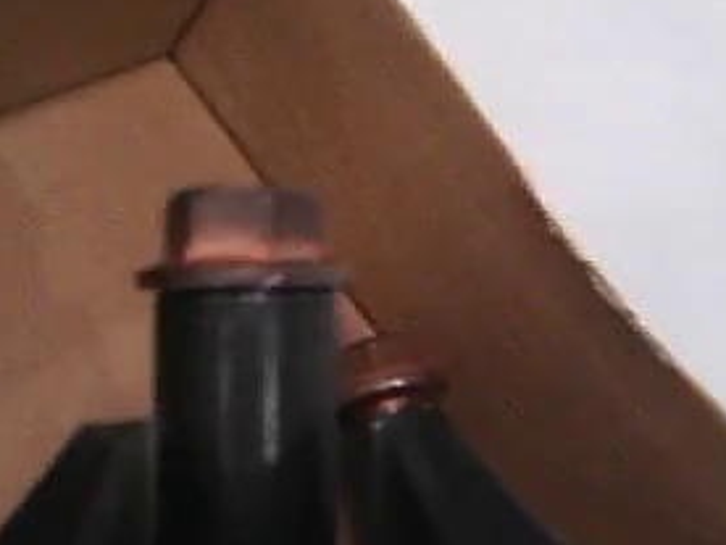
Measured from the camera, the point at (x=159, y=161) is 23.0 cm away.
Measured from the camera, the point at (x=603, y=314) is 18.8 cm away.
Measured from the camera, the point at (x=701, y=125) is 33.2 cm away.
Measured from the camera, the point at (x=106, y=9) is 20.6 cm away.
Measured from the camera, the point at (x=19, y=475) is 19.1 cm away.
